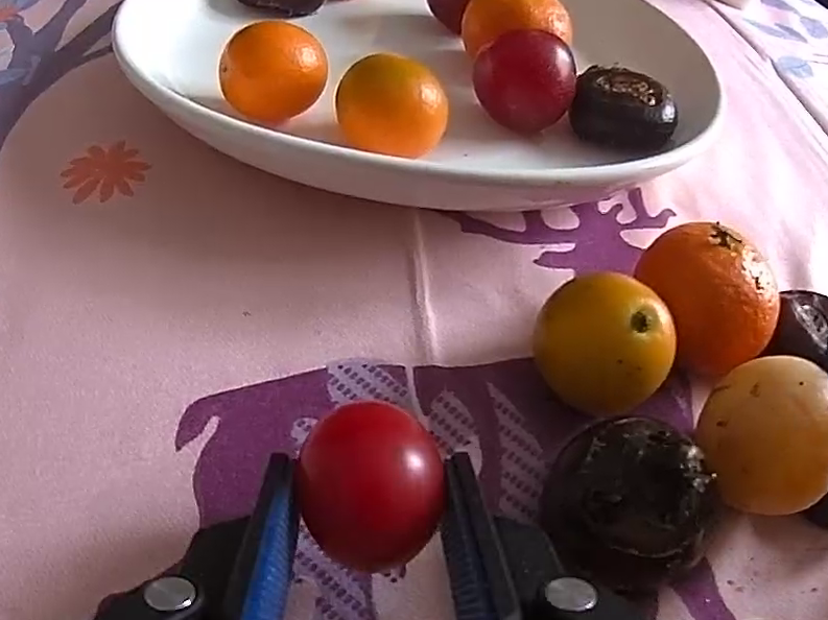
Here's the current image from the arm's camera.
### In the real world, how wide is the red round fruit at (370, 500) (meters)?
0.026 meters

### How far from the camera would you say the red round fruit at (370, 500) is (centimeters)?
10.6 centimeters

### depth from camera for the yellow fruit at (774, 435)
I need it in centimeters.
12.5 centimeters

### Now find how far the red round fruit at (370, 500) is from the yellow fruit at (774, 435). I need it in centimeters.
9.5 centimeters

